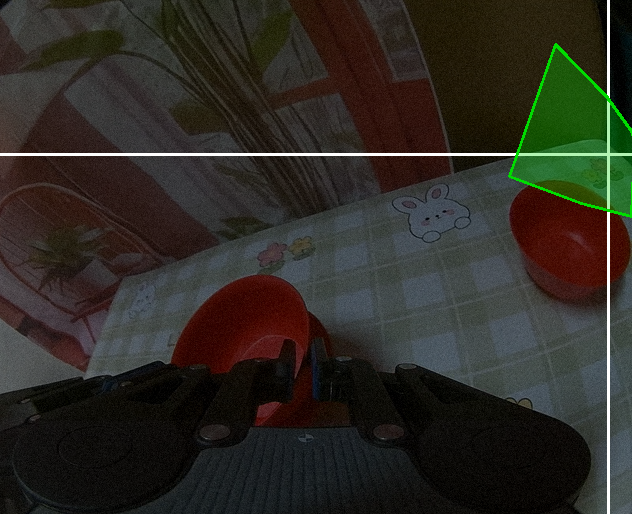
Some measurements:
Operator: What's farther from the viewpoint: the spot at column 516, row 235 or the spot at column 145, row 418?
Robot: the spot at column 516, row 235
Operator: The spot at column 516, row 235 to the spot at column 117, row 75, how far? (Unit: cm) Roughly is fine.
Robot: 43 cm
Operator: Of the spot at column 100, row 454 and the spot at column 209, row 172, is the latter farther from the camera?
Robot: yes
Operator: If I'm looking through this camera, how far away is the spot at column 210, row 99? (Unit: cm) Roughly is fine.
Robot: 28 cm
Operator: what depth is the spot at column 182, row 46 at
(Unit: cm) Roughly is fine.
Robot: 22 cm
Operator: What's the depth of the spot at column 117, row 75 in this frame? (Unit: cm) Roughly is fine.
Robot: 23 cm
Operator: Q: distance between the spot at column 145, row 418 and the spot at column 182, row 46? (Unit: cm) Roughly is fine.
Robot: 34 cm
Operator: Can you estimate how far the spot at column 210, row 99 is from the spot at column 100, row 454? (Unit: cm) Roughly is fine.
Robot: 35 cm
